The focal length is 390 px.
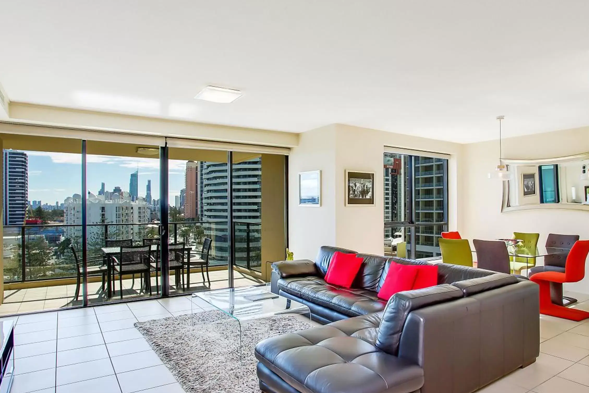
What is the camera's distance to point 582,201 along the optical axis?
5.65 metres

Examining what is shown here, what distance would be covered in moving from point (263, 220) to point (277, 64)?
3700 millimetres

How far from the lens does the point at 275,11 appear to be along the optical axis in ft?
8.28

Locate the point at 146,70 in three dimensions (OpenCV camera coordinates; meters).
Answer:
(-1.28, -1.10, 3.58)

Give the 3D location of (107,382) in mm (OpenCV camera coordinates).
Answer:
(-1425, 1426, 3081)

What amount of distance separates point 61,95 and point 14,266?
2.41 metres

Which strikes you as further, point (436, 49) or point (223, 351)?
point (223, 351)

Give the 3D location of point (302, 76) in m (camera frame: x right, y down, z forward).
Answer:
(0.09, -1.12, 3.75)

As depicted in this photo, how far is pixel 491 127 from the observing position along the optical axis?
19.4 ft

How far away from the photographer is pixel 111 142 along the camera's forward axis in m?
5.66

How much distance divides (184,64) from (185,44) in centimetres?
44

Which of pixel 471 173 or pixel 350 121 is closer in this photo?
pixel 350 121

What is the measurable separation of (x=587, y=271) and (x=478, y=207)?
2098mm

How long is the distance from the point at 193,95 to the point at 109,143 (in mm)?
2025

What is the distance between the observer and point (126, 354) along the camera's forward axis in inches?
144

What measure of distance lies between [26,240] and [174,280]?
6.38 ft

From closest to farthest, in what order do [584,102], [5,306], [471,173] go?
[584,102] → [5,306] → [471,173]

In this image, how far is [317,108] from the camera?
16.1 ft

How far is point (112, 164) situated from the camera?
573 centimetres

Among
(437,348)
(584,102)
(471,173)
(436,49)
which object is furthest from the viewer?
(471,173)

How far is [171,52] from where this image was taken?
3185 mm

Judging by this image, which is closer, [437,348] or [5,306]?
[437,348]

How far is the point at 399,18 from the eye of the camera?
2.55 m
